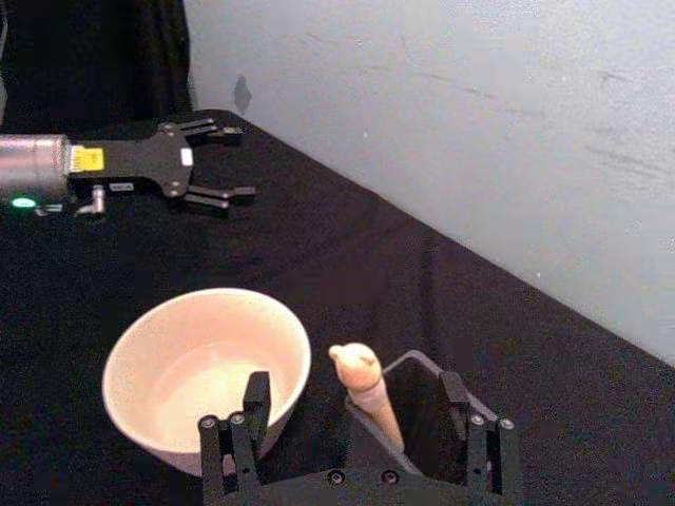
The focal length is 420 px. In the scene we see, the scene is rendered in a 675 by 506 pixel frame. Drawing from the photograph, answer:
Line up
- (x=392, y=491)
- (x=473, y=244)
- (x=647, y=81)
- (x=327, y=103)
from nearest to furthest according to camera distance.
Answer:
1. (x=392, y=491)
2. (x=647, y=81)
3. (x=473, y=244)
4. (x=327, y=103)

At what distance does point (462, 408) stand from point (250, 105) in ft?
2.479

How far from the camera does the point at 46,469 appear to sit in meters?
0.281

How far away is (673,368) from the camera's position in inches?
14.58

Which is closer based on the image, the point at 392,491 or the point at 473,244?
the point at 392,491

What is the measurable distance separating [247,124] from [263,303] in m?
0.566

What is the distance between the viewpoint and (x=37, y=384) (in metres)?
0.328

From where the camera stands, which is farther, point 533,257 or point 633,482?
point 533,257

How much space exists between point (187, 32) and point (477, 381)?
883 millimetres

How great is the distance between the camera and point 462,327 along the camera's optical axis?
1.316ft

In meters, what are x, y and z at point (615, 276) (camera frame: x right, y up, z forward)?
(0.269, -0.023, 0.394)

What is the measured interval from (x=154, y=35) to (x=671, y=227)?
0.916m

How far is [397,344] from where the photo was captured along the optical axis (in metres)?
0.382

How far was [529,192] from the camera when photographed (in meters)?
0.429

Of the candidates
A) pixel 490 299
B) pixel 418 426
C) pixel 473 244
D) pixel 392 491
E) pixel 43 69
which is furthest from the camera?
pixel 43 69

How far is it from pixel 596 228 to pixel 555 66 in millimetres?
154

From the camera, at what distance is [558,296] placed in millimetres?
447

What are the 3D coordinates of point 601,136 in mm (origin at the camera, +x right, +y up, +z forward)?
(234, 103, 361)

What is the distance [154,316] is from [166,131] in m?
0.178

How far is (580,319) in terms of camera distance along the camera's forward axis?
0.414m

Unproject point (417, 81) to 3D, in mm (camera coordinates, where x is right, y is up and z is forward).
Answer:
(97, 202, 486)

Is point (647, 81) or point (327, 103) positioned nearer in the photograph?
point (647, 81)

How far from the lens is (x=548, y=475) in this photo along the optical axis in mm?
293
